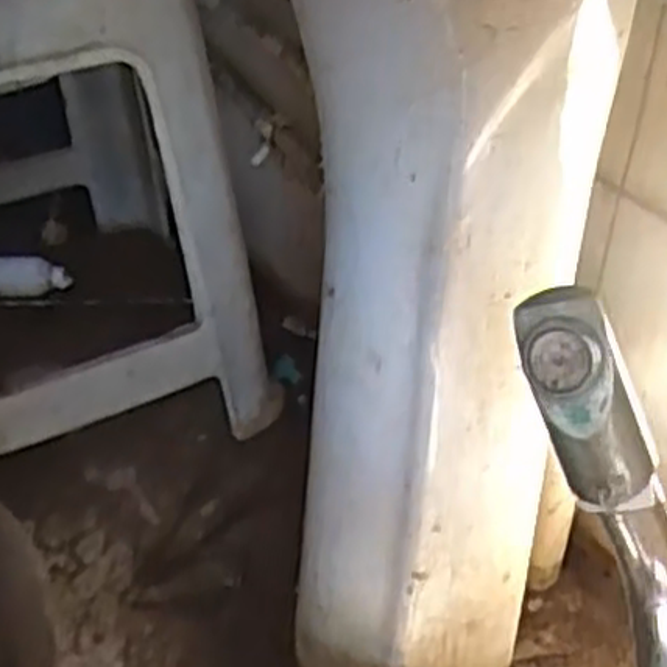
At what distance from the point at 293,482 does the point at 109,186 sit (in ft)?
1.411

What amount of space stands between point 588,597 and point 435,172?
21.61 inches

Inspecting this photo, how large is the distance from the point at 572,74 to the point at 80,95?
0.698m

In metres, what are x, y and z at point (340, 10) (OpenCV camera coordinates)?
(0.003, -0.139, 0.435)

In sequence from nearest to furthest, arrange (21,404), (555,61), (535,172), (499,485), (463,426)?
(555,61), (535,172), (463,426), (499,485), (21,404)

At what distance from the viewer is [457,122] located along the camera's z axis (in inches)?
17.45

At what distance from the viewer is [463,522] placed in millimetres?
667

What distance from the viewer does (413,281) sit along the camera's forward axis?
528 millimetres

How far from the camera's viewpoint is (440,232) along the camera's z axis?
498 mm

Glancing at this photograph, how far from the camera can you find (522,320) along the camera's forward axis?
0.318m

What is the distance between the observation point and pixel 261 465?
1009mm

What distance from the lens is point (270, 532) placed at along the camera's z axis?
0.942m

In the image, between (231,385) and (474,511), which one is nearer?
(474,511)

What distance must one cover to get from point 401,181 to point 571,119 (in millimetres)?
91

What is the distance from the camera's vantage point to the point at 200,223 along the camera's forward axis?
0.889 m

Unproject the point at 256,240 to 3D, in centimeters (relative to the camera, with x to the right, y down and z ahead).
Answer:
(-7.7, -9.4, 104.5)

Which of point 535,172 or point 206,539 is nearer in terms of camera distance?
point 535,172

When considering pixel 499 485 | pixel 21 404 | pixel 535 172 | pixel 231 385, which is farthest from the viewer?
pixel 231 385

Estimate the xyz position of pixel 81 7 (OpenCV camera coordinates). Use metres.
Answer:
(-0.177, -0.231, 0.729)

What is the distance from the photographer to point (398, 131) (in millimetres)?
456

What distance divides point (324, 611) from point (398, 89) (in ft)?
1.436

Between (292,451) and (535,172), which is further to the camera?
(292,451)

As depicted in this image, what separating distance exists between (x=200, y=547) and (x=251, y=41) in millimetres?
444
